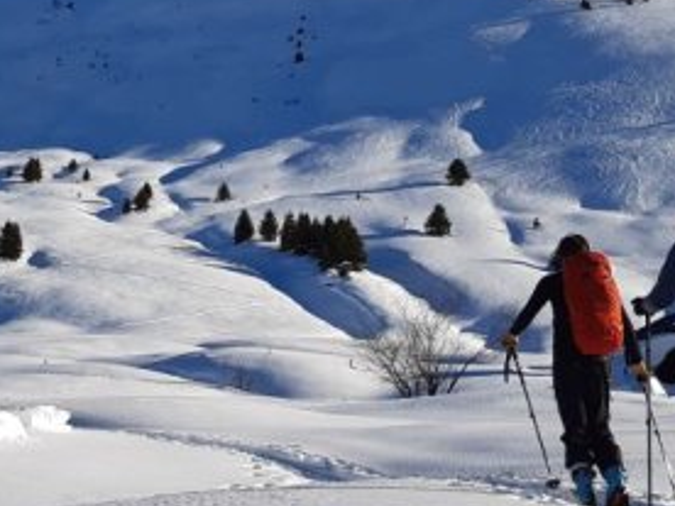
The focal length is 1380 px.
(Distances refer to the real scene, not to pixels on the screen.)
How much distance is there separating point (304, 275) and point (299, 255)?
1235 mm

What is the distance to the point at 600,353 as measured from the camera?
28.3 ft

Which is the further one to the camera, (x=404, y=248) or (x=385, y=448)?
(x=404, y=248)

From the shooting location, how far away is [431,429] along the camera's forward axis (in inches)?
599

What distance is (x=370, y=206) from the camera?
4051 cm

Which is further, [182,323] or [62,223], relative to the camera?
[62,223]

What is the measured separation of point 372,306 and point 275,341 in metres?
4.17

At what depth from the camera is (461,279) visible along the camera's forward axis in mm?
33948

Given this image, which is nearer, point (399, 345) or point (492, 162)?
point (399, 345)

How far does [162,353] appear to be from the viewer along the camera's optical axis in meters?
27.3

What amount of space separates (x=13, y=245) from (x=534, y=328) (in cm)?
1262

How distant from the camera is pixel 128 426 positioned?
1645 centimetres

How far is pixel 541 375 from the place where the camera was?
2495cm

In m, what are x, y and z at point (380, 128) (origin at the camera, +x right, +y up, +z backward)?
(1.44, 4.44, -50.42)

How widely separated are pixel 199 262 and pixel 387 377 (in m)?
11.5

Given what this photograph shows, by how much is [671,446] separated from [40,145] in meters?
40.6

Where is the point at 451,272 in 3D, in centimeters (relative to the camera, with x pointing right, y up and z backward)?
(261, -45, -3444)

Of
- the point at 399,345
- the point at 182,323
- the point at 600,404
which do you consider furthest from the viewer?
the point at 182,323

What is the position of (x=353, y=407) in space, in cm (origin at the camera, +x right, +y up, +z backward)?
(18, -221, -2056)

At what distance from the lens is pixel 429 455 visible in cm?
1290

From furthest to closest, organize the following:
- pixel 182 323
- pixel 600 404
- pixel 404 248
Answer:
1. pixel 404 248
2. pixel 182 323
3. pixel 600 404

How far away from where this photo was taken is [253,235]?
3819cm

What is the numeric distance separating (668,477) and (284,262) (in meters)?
25.8
